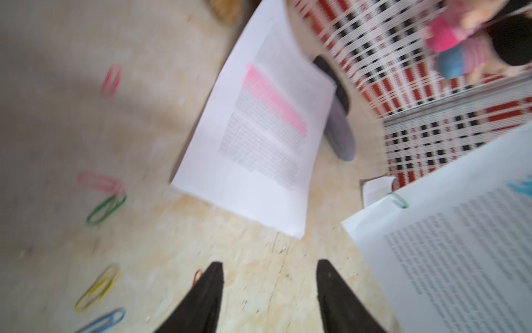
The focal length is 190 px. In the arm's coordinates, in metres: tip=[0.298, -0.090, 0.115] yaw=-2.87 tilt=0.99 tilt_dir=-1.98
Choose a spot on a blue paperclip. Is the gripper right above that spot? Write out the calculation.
Blue paperclip: pixel (108, 320)
Where the gripper would land: (183, 243)
Gap right in the image ~ -0.048 m
Gap up in the image ~ -0.044 m
Image right, in the arm's axes = (cos(yaw), sin(yaw)) = (cos(-2.87), sin(-2.87)) = (-0.963, -0.268)
Image up, in the arm's axes = (-sin(yaw), cos(yaw)) = (0.268, -0.963)
Move = gap right * image right + gap up * image up = -0.048 * (-0.963, -0.268) + (-0.044) * (0.268, -0.963) = (0.034, 0.055) m
New position = tip + move = (0.298, -0.090) + (0.034, 0.055) = (0.332, -0.035) m
Length of the move = sqrt(0.034**2 + 0.055**2) = 0.065 m
Lined up (within 0.02 m)? 0.065 >= 0.02, so no
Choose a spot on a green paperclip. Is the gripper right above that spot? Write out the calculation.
Green paperclip: pixel (113, 202)
Where the gripper would land: (183, 243)
Gap right in the image ~ -0.057 m
Gap up in the image ~ 0.035 m
Image right, in the arm's axes = (cos(yaw), sin(yaw)) = (cos(-2.87), sin(-2.87)) = (-0.963, -0.268)
Image up, in the arm's axes = (-sin(yaw), cos(yaw)) = (0.268, -0.963)
Move = gap right * image right + gap up * image up = -0.057 * (-0.963, -0.268) + 0.035 * (0.268, -0.963) = (0.064, -0.018) m
New position = tip + move = (0.298, -0.090) + (0.064, -0.018) = (0.362, -0.108) m
Length of the move = sqrt(0.064**2 + (-0.018)**2) = 0.066 m
Lined up (within 0.02 m)? 0.066 >= 0.02, so no
